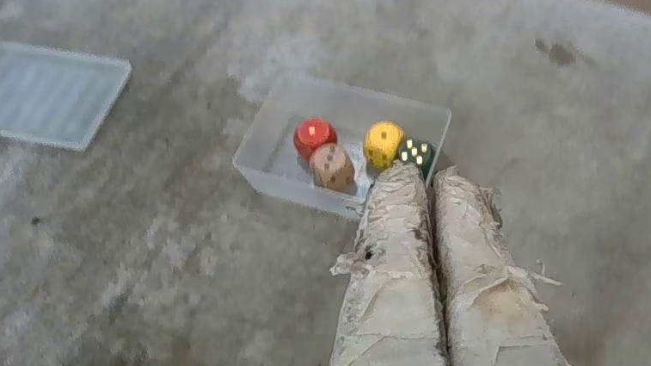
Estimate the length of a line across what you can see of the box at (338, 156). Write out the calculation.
Actual size ≈ 18.8 cm
Opposite edges: (325, 211), (355, 86)
Size in the image = √((355 - 325)² + (211 - 86)²) = 129 px
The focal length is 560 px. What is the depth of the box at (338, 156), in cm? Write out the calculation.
Distance from the camera = focal length · actual size / size in the image = 560 · 18.8 / 129 = 81.6 cm
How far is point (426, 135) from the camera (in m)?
0.808
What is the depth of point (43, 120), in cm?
89.6
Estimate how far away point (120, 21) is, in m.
0.999
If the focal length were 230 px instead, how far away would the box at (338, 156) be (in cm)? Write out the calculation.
Distance from the camera = focal length · actual size / size in the image = 230 · 18.8 / 129 = 33.5 cm
